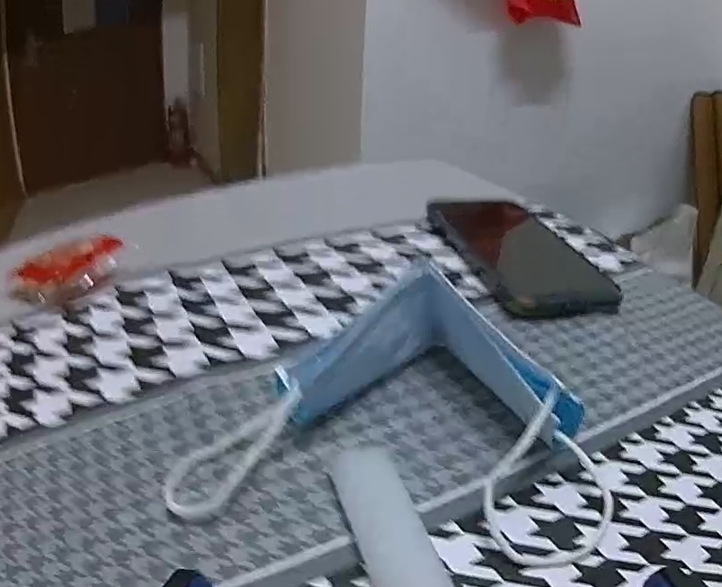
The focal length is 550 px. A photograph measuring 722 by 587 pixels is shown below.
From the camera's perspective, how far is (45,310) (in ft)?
1.050

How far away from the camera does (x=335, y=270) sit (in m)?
0.351

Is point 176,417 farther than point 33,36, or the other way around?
point 33,36

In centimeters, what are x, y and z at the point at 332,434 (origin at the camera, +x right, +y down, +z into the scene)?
(-1.2, 5.6, 21.8)

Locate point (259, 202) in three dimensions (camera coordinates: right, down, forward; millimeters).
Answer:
(-86, -79, 464)

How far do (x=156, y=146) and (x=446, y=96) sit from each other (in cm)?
278.7

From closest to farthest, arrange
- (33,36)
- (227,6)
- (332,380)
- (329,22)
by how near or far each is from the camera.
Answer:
(332,380) < (329,22) < (227,6) < (33,36)

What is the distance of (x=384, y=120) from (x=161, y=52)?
2.694m

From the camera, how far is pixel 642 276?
1.179 feet

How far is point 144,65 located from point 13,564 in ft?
12.452

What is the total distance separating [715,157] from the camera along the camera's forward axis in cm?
184.0

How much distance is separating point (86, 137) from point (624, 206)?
127.48 inches

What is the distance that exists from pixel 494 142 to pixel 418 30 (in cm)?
41.7

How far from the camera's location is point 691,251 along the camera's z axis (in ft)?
6.114

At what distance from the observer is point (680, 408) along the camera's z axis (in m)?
0.231

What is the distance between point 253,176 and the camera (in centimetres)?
280.3

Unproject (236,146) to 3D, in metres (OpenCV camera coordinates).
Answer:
(-0.641, -0.766, 2.734)

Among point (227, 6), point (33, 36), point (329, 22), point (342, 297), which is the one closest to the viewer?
point (342, 297)

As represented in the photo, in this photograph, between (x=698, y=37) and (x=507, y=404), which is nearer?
(x=507, y=404)

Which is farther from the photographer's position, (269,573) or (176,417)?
(176,417)

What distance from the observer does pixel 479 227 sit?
38.4 cm

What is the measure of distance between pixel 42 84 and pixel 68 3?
553mm

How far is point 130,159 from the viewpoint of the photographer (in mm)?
3542
